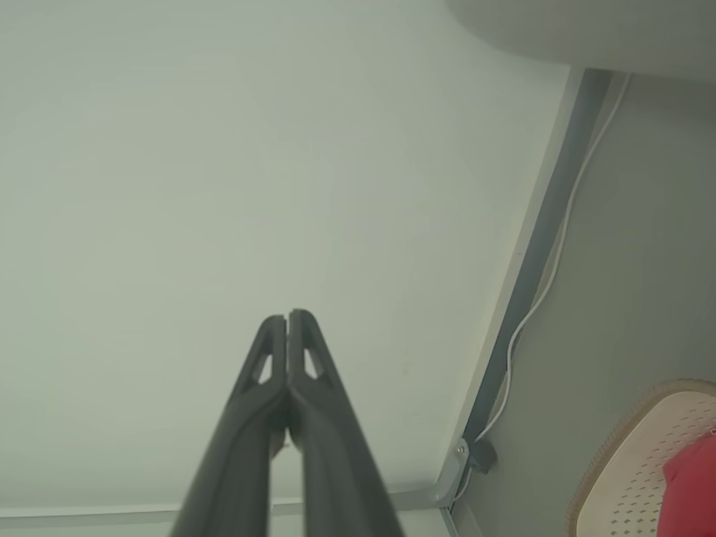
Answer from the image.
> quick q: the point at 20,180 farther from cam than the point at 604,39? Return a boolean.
true
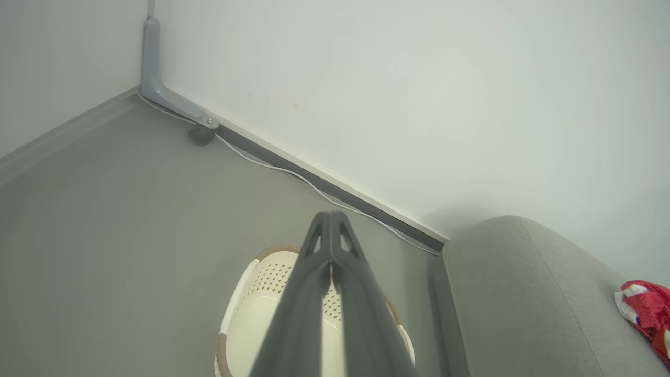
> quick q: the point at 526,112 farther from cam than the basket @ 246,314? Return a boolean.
true
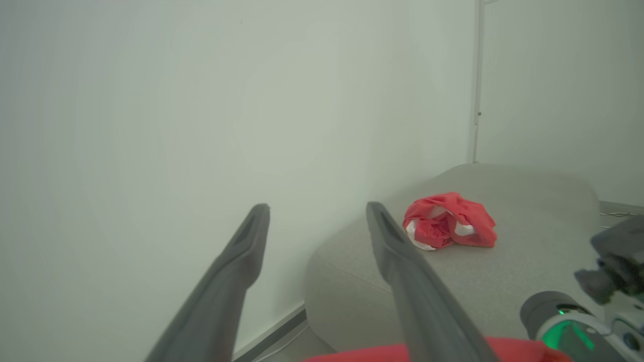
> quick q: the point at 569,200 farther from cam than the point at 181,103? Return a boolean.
true
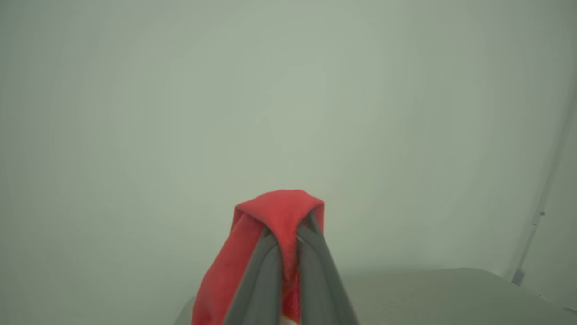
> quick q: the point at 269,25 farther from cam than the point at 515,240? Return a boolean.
false
